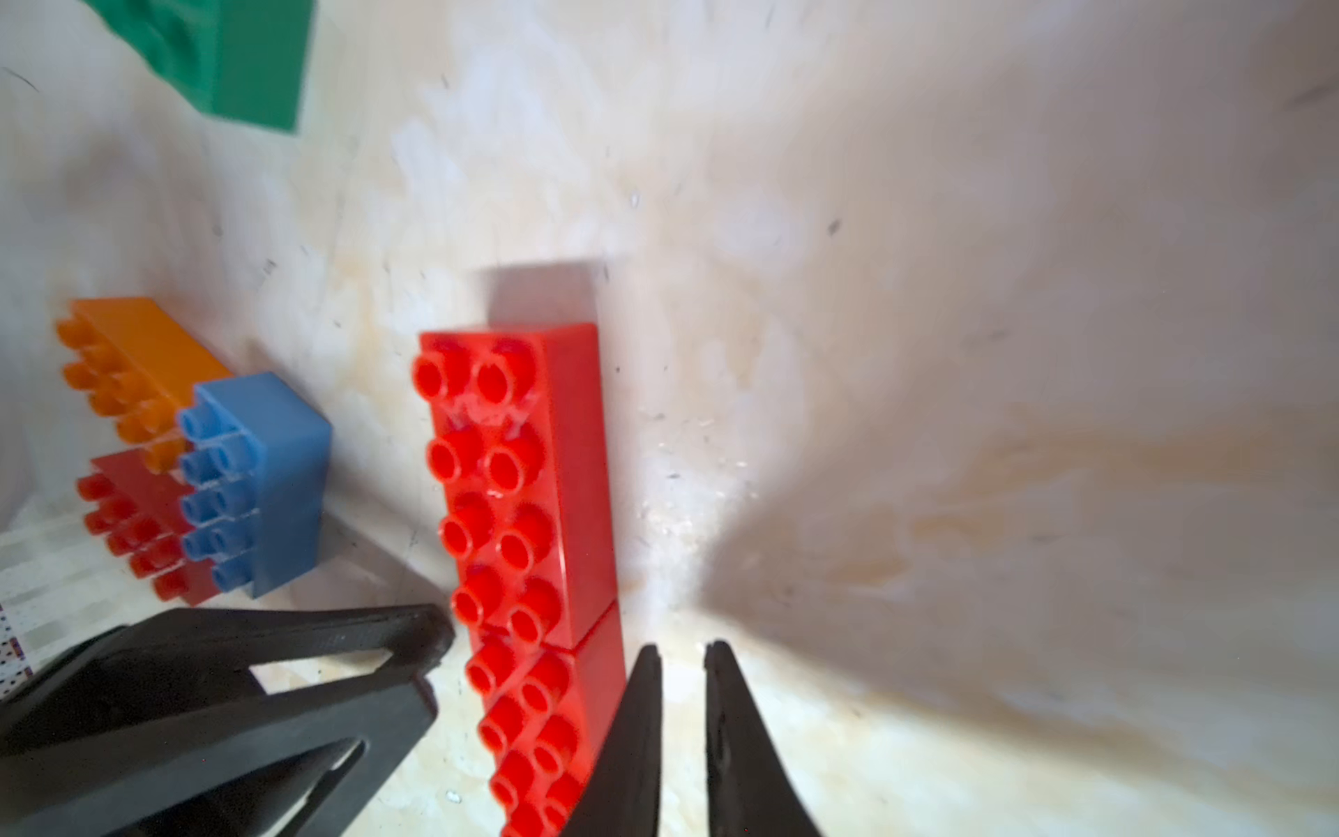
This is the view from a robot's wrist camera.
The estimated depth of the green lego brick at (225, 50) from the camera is 105 millimeters.
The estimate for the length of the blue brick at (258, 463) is 70 millimeters.
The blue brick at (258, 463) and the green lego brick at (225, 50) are 97 millimeters apart.
